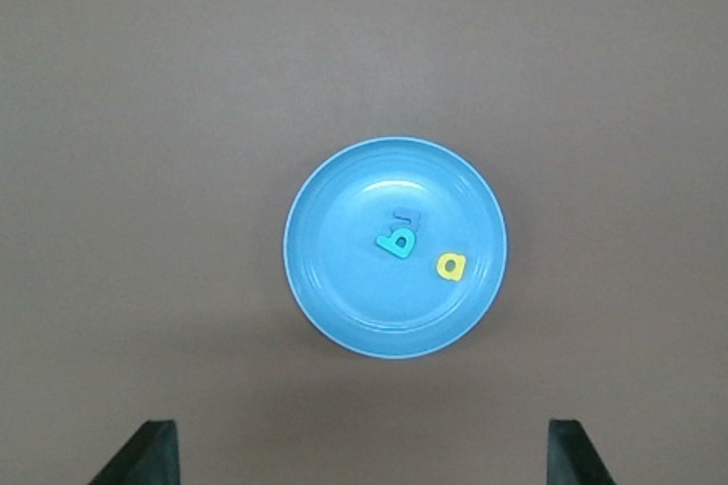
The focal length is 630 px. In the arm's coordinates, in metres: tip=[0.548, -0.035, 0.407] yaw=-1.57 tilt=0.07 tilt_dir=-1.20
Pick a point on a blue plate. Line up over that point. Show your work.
Blue plate: pixel (393, 231)
Going straight down, the gripper lands at: (363, 239)
Error right in the picture ≈ 0.027 m
Error up in the picture ≈ 0.007 m
Picture right, in the arm's axes = (cos(yaw), sin(yaw)) = (cos(-1.57), sin(-1.57)) = (0.001, -1.000)
Picture up, in the arm's axes = (-sin(yaw), cos(yaw)) = (1.000, 0.001)
Move = error right × picture right + error up × picture up = 0.027 × (0.001, -1.000) + 0.007 × (1.000, 0.001) = (0.007, -0.027) m
Goal = tip + move = (0.548, -0.035) + (0.007, -0.027) = (0.555, -0.062) m
Distance to move = √(0.007² + (-0.027)²) = 0.028 m
Lined up before the move (within 0.02 m)? 0.028 ≥ 0.02, so no
